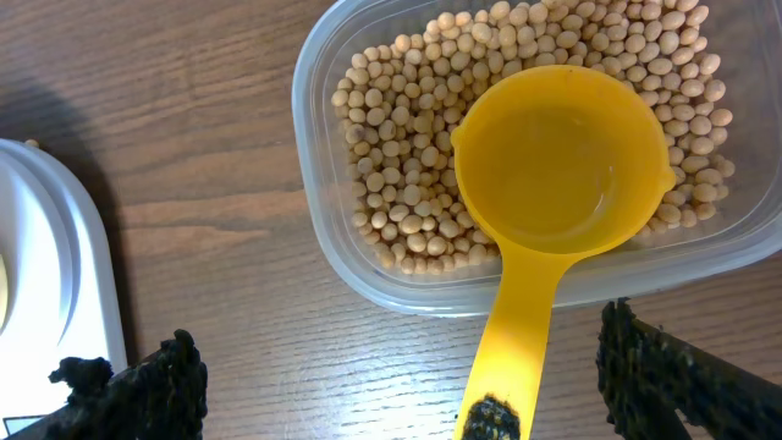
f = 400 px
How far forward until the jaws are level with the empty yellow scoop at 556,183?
67 millimeters
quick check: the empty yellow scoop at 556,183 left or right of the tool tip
right
